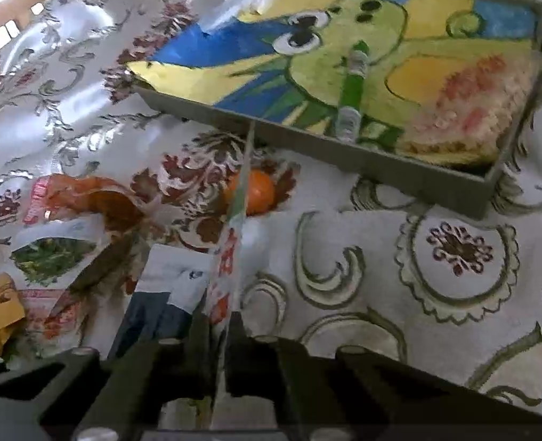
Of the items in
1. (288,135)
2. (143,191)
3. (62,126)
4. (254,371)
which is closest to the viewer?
(254,371)

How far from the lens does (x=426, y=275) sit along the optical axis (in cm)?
16.8

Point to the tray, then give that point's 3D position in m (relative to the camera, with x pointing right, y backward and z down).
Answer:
[450,183], at (0.100, -0.203, -0.020)

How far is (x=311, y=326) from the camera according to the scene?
192 mm

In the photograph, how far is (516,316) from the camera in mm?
142

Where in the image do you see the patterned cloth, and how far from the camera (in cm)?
(450,316), 15.2 cm

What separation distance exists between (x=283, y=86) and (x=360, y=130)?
101mm

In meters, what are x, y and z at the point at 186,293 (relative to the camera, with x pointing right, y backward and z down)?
(-0.048, -0.221, 0.042)

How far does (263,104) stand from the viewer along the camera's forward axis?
13.51 inches

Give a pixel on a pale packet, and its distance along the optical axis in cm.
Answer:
(471, 108), 20.8 cm

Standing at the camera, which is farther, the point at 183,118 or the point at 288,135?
the point at 183,118

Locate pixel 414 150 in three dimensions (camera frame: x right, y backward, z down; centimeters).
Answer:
(8.8, -22.7, -4.2)

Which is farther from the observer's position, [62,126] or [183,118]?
[62,126]

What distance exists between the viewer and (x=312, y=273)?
8.21 inches

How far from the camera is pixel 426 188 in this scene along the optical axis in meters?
0.223

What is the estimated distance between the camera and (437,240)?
179mm

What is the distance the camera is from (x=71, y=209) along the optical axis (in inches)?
11.46

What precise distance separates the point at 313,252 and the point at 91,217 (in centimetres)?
17.9

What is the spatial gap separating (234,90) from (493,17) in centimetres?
27.4

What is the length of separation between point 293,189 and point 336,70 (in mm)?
140

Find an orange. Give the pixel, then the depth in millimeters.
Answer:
[259,191], 259 millimeters

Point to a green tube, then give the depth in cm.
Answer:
(352,92), 29.0 cm
